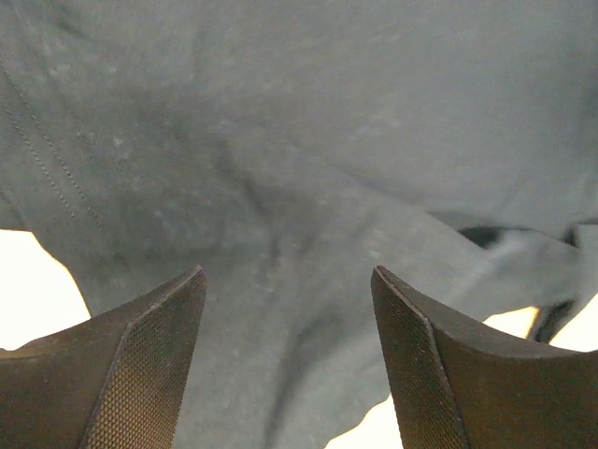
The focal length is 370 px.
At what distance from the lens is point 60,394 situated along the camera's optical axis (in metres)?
0.063

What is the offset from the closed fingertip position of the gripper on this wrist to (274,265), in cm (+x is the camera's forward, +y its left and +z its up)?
(6.1, 1.0, -0.4)

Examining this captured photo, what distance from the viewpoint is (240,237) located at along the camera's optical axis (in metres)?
0.196

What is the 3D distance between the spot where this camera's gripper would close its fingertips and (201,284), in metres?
0.036

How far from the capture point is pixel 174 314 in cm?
11.7

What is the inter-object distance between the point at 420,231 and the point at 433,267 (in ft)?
0.098

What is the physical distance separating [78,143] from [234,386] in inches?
6.22

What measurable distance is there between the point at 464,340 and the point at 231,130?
143 mm

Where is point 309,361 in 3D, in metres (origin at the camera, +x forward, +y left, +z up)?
(0.242, -0.005, -0.087)

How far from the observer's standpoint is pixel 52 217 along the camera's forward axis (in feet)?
0.505

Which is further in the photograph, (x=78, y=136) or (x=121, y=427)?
(x=78, y=136)

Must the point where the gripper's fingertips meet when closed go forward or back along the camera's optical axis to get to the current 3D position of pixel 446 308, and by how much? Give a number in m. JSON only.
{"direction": "back", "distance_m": 0.051}

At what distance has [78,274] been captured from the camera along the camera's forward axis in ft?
0.539

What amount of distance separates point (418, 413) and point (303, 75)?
0.527 ft

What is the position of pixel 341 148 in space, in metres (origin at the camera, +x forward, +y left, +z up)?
(0.210, -0.023, 0.047)

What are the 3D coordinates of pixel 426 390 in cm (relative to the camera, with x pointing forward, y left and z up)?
(9.0, -3.1, -4.0)

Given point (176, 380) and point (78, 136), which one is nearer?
point (176, 380)

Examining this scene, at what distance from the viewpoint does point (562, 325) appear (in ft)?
1.320

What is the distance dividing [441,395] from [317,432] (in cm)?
21.7

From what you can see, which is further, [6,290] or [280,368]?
[280,368]

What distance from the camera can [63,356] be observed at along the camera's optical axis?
0.064 metres

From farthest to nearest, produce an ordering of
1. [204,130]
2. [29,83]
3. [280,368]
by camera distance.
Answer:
[280,368]
[204,130]
[29,83]

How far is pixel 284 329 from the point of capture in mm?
226

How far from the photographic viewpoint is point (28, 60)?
137 mm

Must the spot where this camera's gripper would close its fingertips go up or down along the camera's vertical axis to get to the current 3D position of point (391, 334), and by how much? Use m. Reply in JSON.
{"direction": "down", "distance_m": 0.019}

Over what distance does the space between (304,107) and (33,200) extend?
131 mm

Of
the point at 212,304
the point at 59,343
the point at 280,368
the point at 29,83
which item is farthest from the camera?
the point at 280,368
